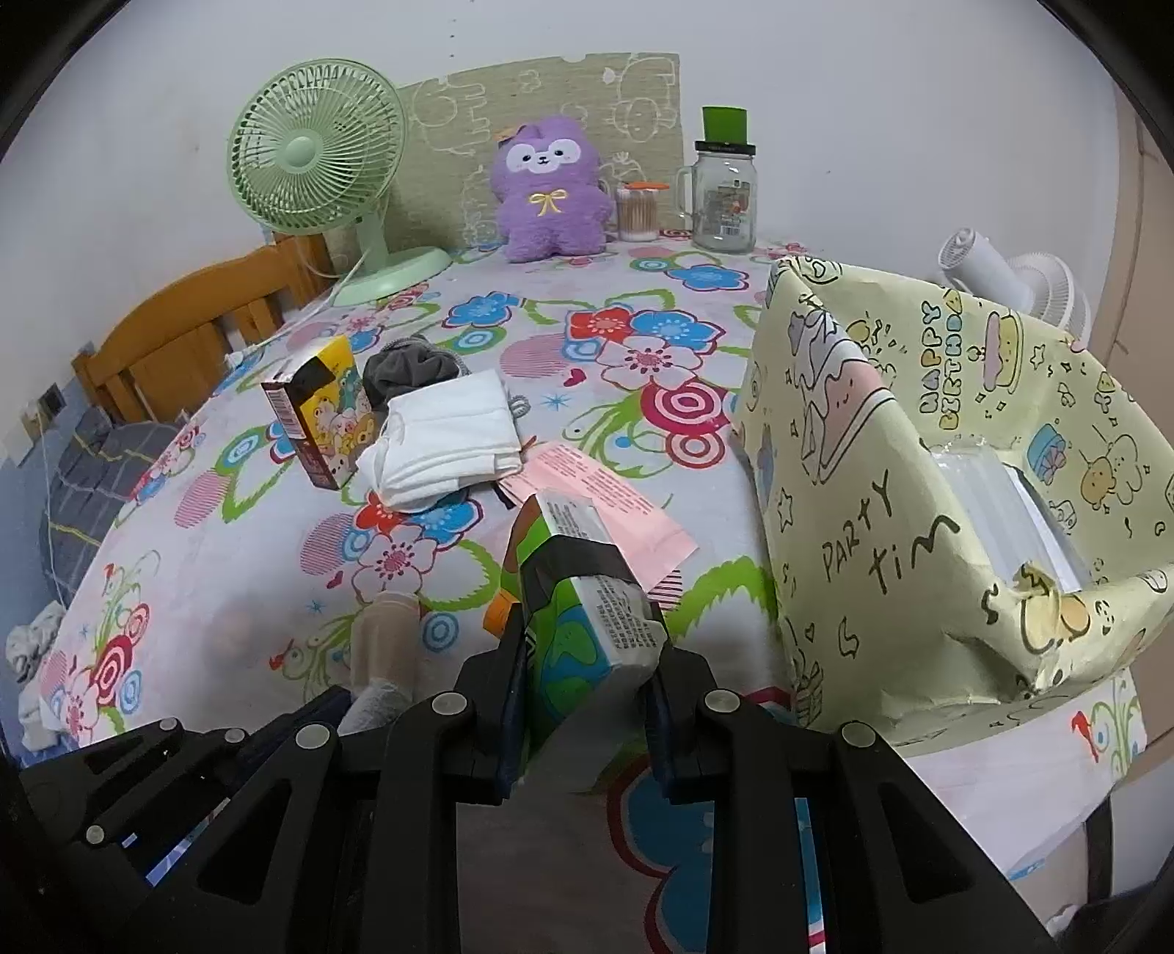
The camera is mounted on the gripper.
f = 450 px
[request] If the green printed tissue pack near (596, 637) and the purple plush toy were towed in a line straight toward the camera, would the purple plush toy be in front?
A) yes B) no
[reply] B
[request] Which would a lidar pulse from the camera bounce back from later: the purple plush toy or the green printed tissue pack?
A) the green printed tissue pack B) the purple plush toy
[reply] B
